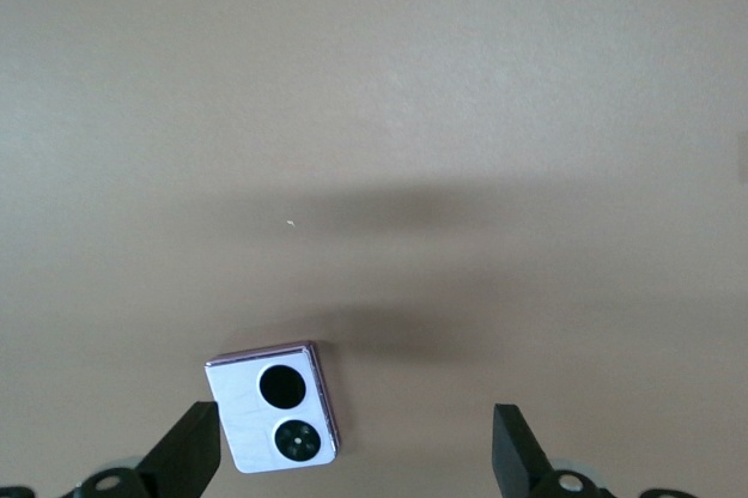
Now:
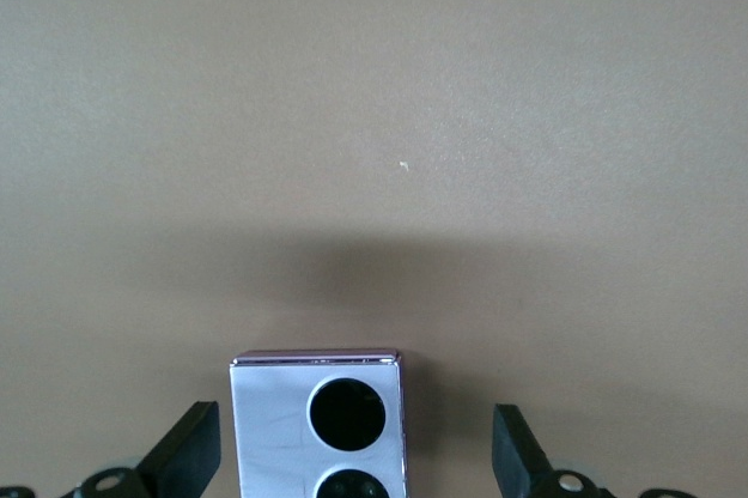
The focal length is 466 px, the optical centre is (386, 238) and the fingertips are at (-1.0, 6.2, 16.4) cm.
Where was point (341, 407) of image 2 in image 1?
[278, 382]
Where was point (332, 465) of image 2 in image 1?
[279, 419]
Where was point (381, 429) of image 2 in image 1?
[304, 392]
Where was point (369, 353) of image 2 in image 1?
[291, 346]
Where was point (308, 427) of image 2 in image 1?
[260, 398]
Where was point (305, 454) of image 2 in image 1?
[262, 414]
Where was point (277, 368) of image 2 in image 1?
[234, 364]
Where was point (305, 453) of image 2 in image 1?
[262, 414]
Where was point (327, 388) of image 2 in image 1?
[267, 372]
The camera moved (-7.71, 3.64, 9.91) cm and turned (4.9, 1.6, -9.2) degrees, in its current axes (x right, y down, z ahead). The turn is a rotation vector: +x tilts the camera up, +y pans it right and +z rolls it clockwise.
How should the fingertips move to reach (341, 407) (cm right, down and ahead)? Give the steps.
Same point in image 1: (278, 382)
Lens distortion: small
Without the rotation = (278, 382) rotated by (-4.9, -1.6, 9.2) degrees = (235, 407)
Parallax in x = 235 − 341 = -106 px
Pixels from centre = 235 − 386 = -151 px
Depth = (focal length × move right − pixels from centre × move ahead) / parallax = (466 × (-7.71) − (-151) × 9.91) / (-106) = (-3592.86 − (-1496.41)) / (-106) = -2096.45 / (-106) = 19.8 cm
Right of the camera = (x − centre x) × depth / focal length = (341 − 386) × 19.8 / 466 = -1.9 cm
Down from the camera = (y − centre y) × depth / focal length = (407 − 238) × 19.8 / 466 = 7.2 cm
From the fingertips = (right, down, depth) − fingertips = (-1.9, 7.2, 19.8) − (-1.0, 6.2, 16.4) = (-0.9, 1.0, 3.4) cm
Is that point where the fingertips would close? no
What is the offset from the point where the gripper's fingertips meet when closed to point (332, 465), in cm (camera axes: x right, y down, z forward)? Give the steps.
Same point in image 1: (279, 419)
Lens distortion: small
Without the rotation = (279, 419) rotated by (-4.9, -1.6, 9.2) degrees = (229, 446)
Parallax in x = 229 − 332 = -103 px
Pixels from centre = 229 − 386 = -157 px
Depth = (focal length × move right − pixels from centre × move ahead) / parallax = (466 × (-7.71) − (-157) × 9.91) / (-103) = (-3592.86 − (-1555.87)) / (-103) = -2036.99 / (-103) = 19.8 cm
Right of the camera = (x − centre x) × depth / focal length = (332 − 386) × 19.8 / 466 = -2.3 cm
Down from the camera = (y − centre y) × depth / focal length = (465 − 238) × 19.8 / 466 = 9.6 cm
From the fingertips = (right, down, depth) − fingertips = (-2.3, 9.6, 19.8) − (-1.0, 6.2, 16.4) = (-1.3, 3.4, 3.4) cm
Is that point where the fingertips would close? no
